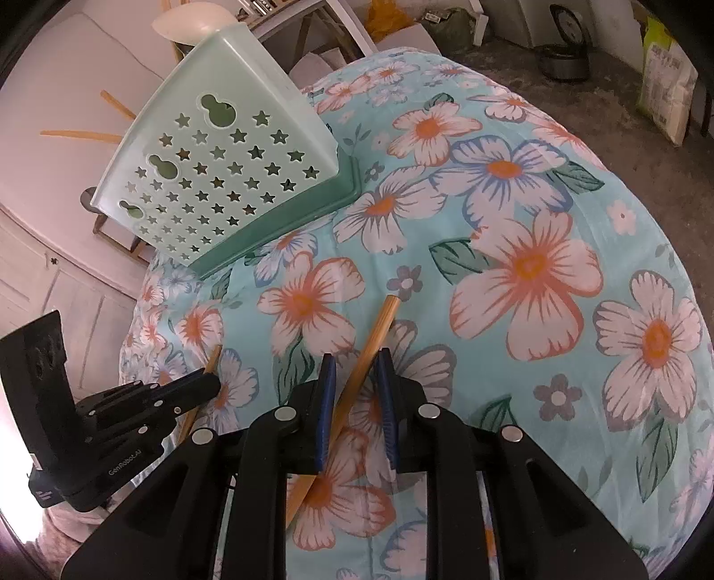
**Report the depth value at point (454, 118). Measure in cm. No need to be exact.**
15 centimetres

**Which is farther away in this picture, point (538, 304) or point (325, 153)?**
point (325, 153)

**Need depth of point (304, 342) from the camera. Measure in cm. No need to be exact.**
14 centimetres

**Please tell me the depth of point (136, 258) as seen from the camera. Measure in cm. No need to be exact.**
123 centimetres

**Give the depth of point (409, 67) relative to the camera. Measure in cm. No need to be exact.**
22 centimetres

